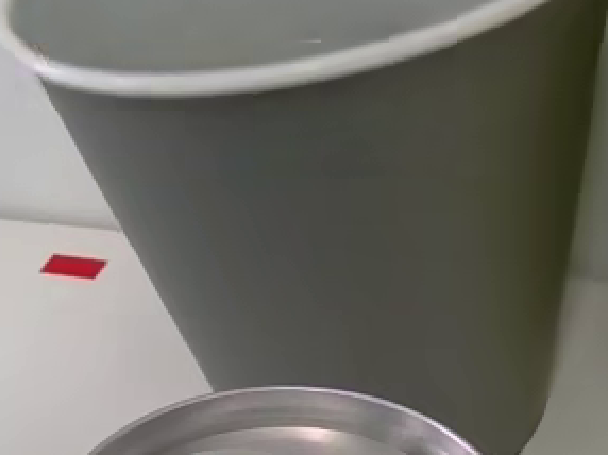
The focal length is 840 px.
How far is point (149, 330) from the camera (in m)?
0.486
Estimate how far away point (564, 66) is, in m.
0.231
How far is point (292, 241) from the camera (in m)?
0.247
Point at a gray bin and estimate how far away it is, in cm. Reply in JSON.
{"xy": [362, 109], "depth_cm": 20.6}
